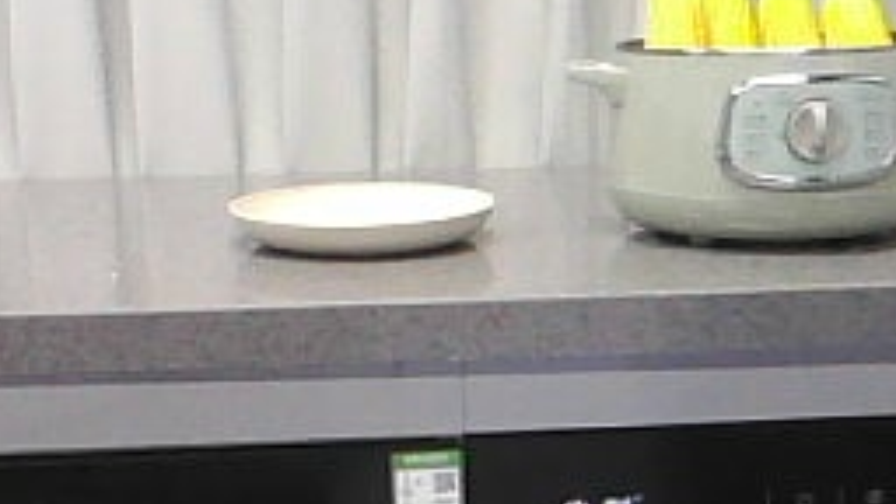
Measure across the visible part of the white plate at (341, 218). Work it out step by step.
Actual span ≈ 17.2 cm
Endpoints: (236, 218), (484, 218)
Apparent span = 484 - 236 = 248 px
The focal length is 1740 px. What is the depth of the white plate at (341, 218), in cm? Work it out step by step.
Distance from the camera = focal length × actual span / apparent span = 1740 × 17.2 / 248 = 120.7 cm
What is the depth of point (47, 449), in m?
1.074
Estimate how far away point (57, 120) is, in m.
1.629
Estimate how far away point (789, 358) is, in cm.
109.0
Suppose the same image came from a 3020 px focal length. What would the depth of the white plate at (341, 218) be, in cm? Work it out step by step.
Distance from the camera = focal length × actual span / apparent span = 3020 × 17.2 / 248 = 209.5 cm
